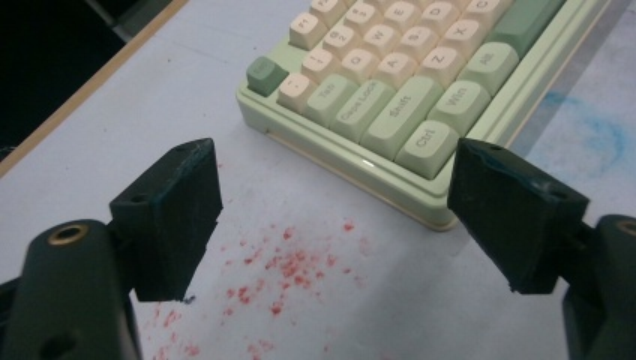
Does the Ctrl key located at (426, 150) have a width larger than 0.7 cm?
yes
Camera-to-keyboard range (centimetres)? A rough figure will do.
about 15 cm
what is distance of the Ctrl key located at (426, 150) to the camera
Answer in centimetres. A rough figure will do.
about 13 cm
